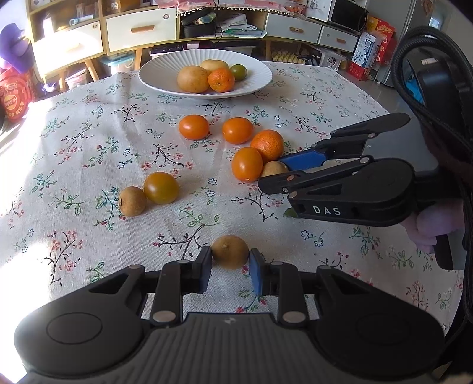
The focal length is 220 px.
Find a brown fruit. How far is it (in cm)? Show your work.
Position in the image: (230, 252)
Edge pixels: (226, 235), (235, 269)
Span in the image = √((235 - 226)² + (269 - 235)²) = 35 px
True span ≈ 2.5 cm
Distance = focal length · true span / span in the image = 220 · 2.5 / 35 = 15.7 cm
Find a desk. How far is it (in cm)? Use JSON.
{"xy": [74, 124], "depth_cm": 24.8}
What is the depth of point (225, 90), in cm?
28.7
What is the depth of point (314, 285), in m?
0.091
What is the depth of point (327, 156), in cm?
18.3
